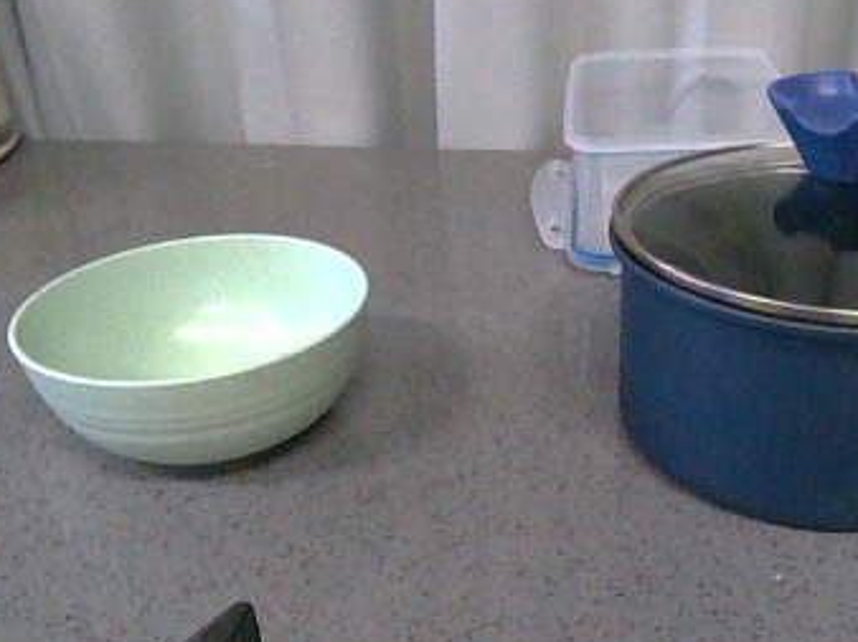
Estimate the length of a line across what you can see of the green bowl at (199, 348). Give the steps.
True size ≈ 12.3 cm
Opposite edges: (11, 348), (359, 348)
Size in pixels = 359 - 11 = 348 px
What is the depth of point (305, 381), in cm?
36.9
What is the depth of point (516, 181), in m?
0.681
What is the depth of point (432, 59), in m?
0.730
